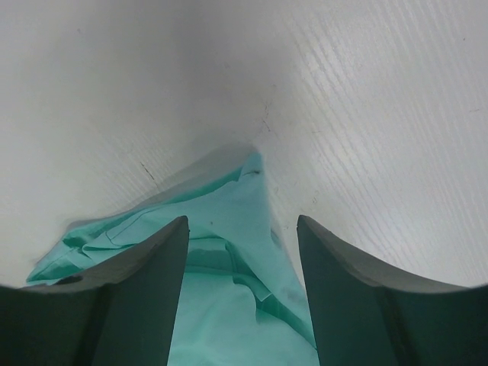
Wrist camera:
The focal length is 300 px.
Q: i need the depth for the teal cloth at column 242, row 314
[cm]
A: about 21.4 centimeters
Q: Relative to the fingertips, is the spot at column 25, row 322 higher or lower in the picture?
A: lower
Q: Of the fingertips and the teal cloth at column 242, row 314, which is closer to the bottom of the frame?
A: the teal cloth at column 242, row 314
